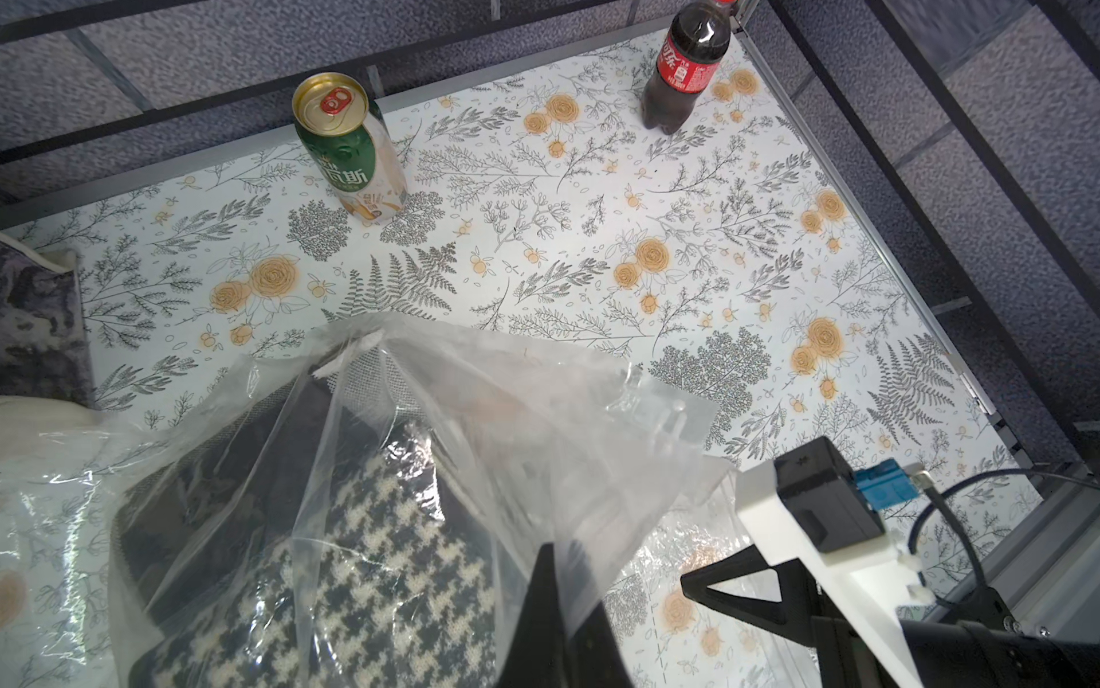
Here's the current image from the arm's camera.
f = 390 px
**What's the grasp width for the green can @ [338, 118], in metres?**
roughly 0.060 m

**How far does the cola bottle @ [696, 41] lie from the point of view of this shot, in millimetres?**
roughly 377 mm

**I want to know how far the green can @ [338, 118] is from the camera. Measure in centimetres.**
roughly 29.2 cm

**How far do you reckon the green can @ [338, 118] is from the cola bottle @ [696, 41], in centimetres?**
roughly 33.5 cm

